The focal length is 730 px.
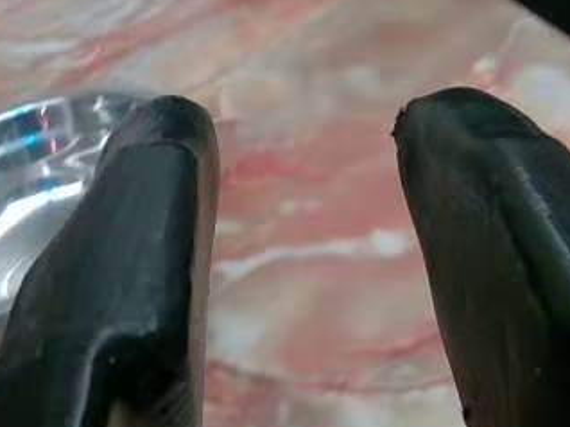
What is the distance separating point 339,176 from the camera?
330mm

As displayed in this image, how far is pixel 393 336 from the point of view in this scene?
24.8 centimetres

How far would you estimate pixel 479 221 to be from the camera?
74 mm

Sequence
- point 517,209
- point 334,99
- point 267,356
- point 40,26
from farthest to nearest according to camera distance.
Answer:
point 40,26 > point 334,99 > point 267,356 > point 517,209

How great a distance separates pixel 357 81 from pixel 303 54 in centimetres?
5.6

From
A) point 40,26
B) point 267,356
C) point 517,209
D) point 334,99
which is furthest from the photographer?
point 40,26

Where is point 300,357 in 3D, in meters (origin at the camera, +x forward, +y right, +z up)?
(0.248, 0.004, -0.047)

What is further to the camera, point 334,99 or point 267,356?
point 334,99

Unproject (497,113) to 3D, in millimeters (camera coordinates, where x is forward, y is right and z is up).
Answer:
(87, 25, 12)

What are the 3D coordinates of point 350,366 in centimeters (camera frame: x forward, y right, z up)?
(24.1, 2.0, -4.8)

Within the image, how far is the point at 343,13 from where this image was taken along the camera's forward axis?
0.480 meters

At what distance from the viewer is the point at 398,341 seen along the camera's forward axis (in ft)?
0.804

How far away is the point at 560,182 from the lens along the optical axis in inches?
2.84

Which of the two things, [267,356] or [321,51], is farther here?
[321,51]

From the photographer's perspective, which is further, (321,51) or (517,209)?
(321,51)

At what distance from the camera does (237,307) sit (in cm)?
27.4

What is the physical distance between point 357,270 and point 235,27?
0.274 metres

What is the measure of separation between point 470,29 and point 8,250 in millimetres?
284

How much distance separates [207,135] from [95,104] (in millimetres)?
253

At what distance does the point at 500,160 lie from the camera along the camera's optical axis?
75mm

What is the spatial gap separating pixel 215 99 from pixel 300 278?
0.170 m

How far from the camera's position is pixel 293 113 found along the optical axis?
0.385 meters

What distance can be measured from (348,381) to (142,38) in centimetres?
35.6
